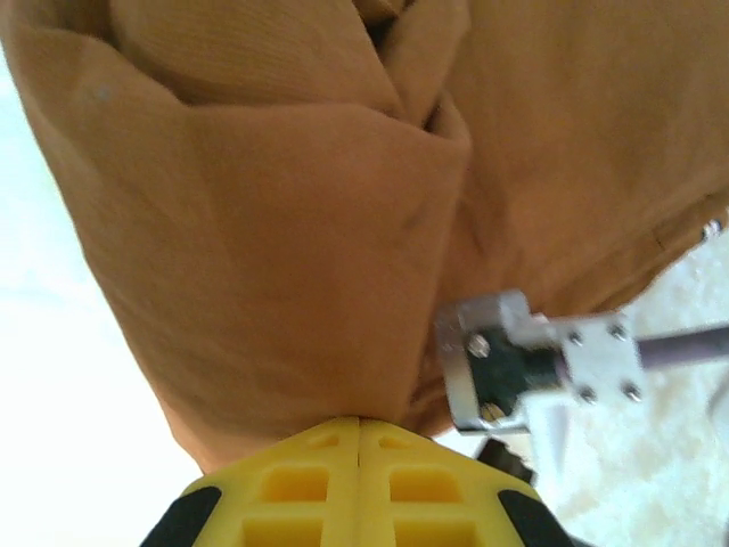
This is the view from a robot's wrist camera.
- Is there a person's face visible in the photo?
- No, there is no face in view.
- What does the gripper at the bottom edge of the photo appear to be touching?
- Its fingertips appear to be touching a piece of brown cloth.
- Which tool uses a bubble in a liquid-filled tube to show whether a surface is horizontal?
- A spirit level
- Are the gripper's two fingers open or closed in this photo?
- Closed, or very nearly so
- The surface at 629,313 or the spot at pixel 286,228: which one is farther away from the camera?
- The surface at 629,313.
